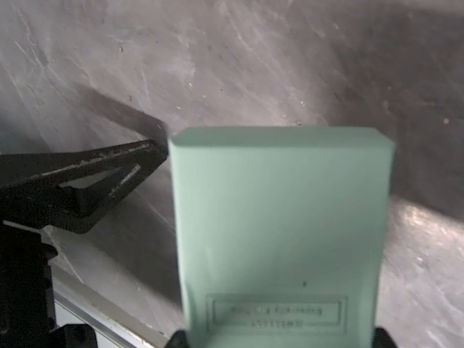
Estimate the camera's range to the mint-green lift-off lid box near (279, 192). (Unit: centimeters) 8.4 centimeters
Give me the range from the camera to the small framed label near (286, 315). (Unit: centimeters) 8.9 centimeters
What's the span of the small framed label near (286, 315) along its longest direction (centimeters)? 3.6 centimeters
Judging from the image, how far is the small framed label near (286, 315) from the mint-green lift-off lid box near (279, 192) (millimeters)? 30 millimeters
